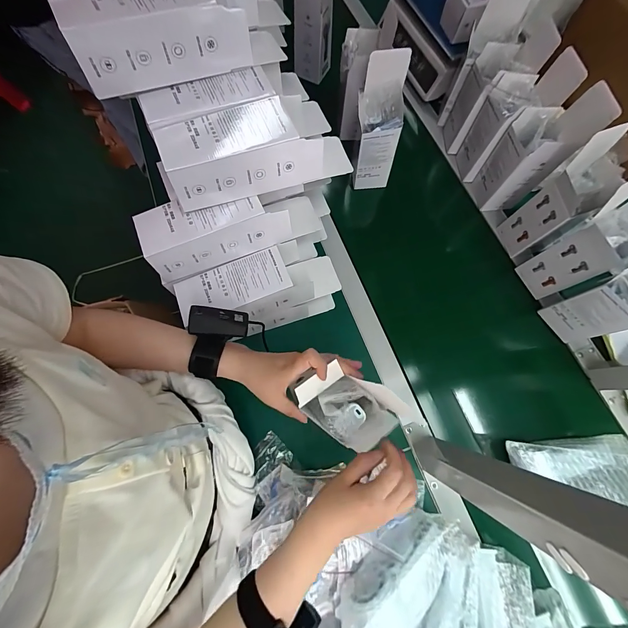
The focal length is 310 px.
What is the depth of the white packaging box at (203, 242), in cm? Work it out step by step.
Edge pixels: (150, 266), (288, 211)
Physical size: about 20.9 cm
Size in the image = sqrt((288 - 150)^2 + (266 - 211)^2) = 149 px
Distance from the camera = focal length * physical size / size in the image = 310 * 20.9 / 149 = 43.5 cm
